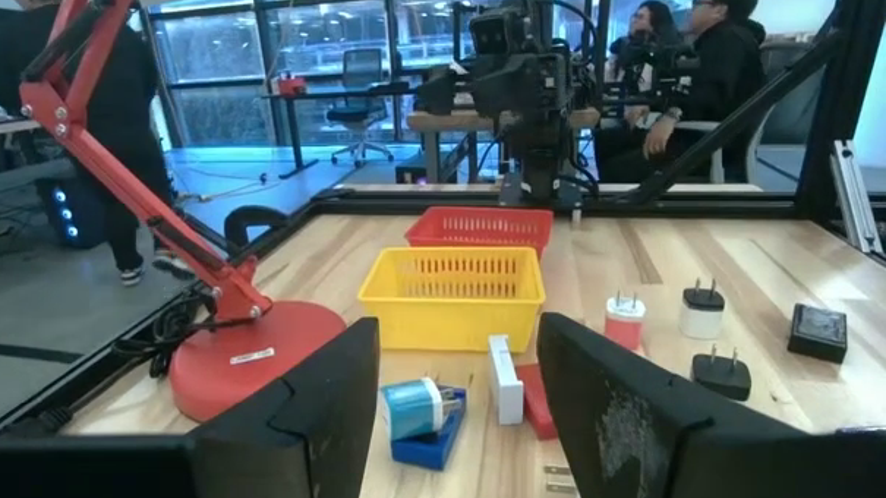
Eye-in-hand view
If an object at the centre and the black plug-like cube at 819,325 were listed from left to right, would the black plug-like cube at 819,325 be listed after or before the centre object? after
Discarding the one that sits higher in the picture, which of the blue block at 422,450 or the black plug-like cube at 819,325 is kept? the blue block
Coming at the black plug-like cube at 819,325 from the side opposite the gripper: is that from the right or left in the image? right
